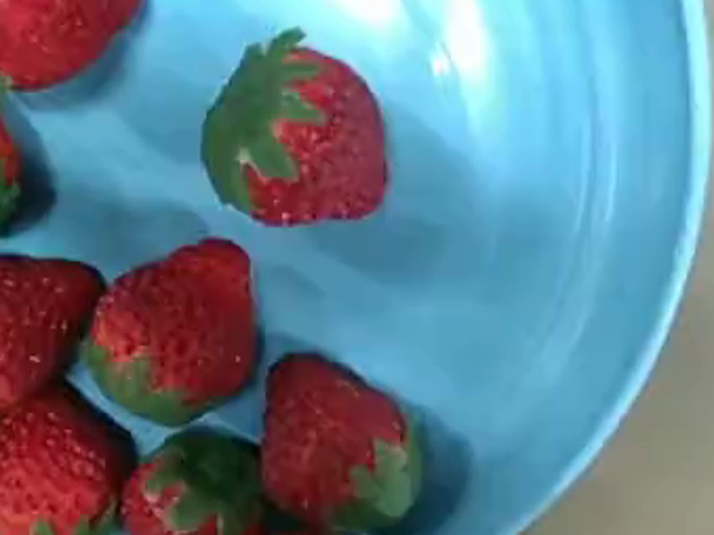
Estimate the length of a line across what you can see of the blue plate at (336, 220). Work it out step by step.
Real size: about 13.0 cm
Edges: (24, 220), (698, 220)
Size in pixels = 698 - 24 = 674 px
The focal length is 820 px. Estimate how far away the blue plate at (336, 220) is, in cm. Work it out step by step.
Distance from the camera = focal length * real size / size in pixels = 820 * 13.0 / 674 = 15.8 cm
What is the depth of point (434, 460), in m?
0.178
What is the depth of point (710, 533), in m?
0.192
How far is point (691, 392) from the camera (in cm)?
17.9
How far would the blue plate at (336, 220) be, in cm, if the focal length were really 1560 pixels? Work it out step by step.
Distance from the camera = focal length * real size / size in pixels = 1560 * 13.0 / 674 = 30.1 cm
